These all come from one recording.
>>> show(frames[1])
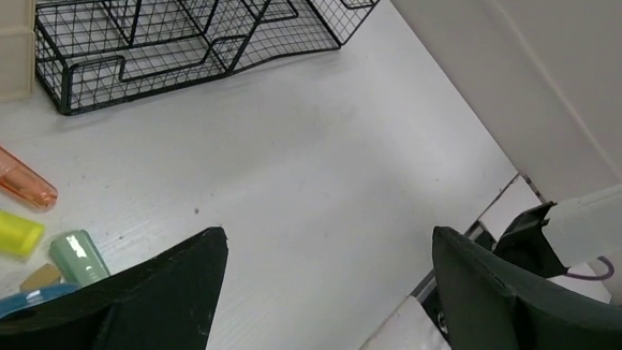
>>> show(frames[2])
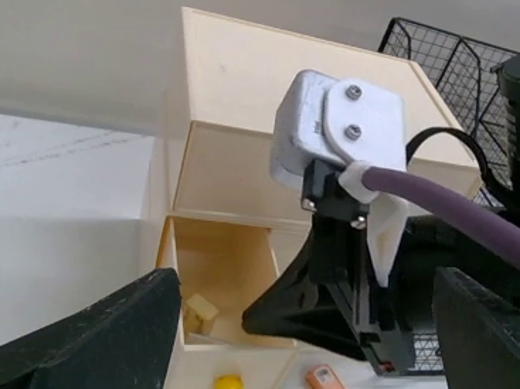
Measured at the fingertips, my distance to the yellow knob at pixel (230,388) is 8.8 inches.
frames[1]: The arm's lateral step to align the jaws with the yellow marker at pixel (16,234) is 9.0 inches left.
